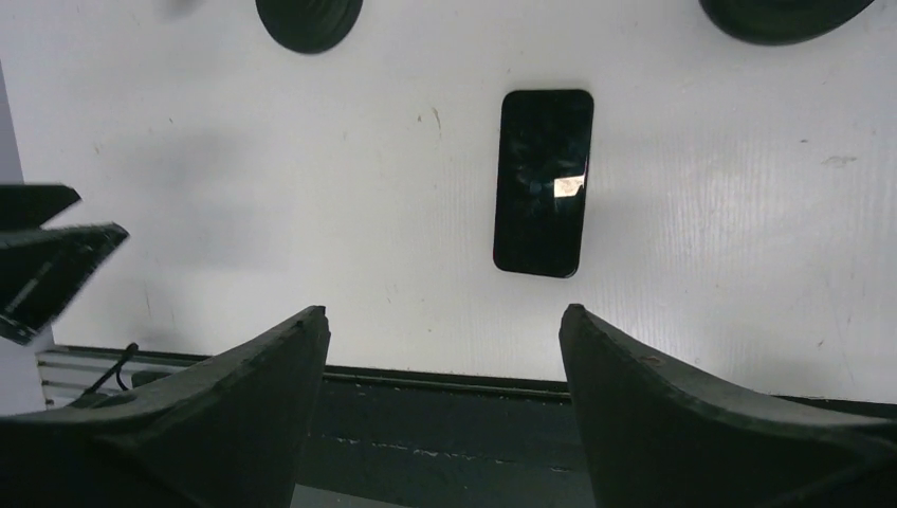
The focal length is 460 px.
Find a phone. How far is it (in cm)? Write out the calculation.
Location: (546, 115)
Edges: (533, 274), (549, 90)
Size in pixels = √((549 - 533)² + (274 - 90)²) = 185 px
Physical size ≈ 14.6 cm
Distance from the camera = focal length × physical size / size in pixels = 460 × 14.6 / 185 = 36.3 cm
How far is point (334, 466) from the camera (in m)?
0.50
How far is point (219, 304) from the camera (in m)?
0.53
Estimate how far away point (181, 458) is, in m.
0.07
